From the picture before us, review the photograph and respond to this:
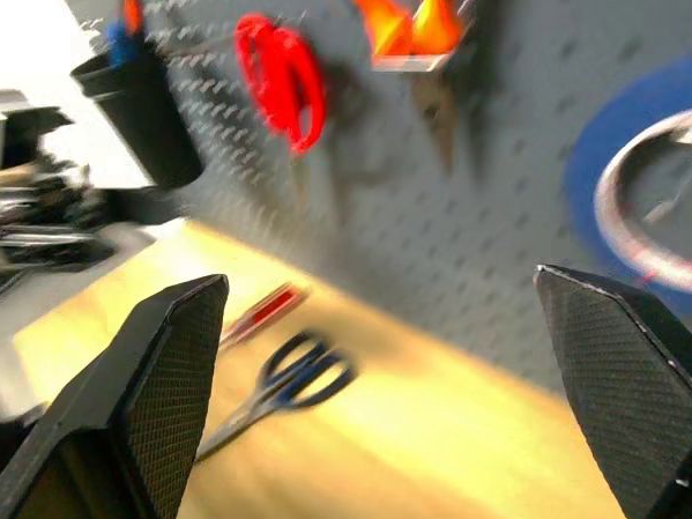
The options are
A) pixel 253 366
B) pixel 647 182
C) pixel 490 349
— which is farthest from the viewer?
pixel 253 366

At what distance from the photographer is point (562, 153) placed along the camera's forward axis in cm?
23.1

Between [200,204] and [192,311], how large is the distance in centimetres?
64.6

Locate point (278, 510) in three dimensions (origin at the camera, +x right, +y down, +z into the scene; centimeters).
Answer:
(-4.9, 18.3, 33.2)

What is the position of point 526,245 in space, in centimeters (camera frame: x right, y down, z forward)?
(11.4, -0.9, 28.9)

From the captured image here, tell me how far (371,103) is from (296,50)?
58 mm

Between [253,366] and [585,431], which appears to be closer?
[585,431]

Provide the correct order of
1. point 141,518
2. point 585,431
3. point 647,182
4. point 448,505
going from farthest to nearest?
point 448,505 → point 647,182 → point 585,431 → point 141,518

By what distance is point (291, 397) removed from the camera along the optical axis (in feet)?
1.350

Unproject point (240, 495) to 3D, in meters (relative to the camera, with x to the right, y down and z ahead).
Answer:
(-0.081, 0.181, 0.349)

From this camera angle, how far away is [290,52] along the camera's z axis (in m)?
0.277

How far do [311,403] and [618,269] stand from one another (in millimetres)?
264

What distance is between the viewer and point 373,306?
467mm

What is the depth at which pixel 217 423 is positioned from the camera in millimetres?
409

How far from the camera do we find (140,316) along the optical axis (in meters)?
0.076

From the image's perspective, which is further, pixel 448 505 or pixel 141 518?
pixel 448 505

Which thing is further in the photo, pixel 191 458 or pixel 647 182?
pixel 647 182

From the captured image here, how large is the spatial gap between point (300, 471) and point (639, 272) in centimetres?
27.1

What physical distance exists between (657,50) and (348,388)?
1.052 feet

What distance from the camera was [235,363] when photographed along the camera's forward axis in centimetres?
46.3

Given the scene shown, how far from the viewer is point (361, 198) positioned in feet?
1.269

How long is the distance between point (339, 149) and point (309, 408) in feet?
0.723

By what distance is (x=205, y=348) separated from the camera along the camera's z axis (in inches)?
3.49
